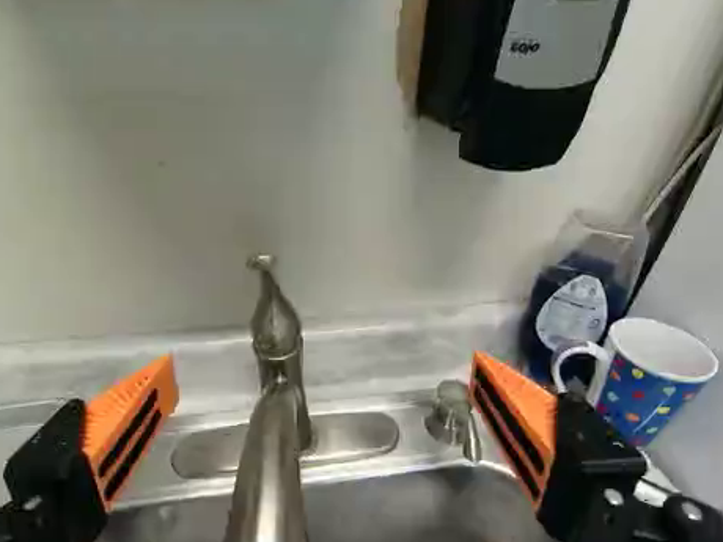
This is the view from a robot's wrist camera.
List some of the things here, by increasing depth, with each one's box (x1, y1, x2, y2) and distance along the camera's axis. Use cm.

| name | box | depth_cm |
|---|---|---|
| blue polka dot mug | [552, 317, 718, 446] | 34.1 |
| blue dish soap bottle | [519, 211, 648, 385] | 39.6 |

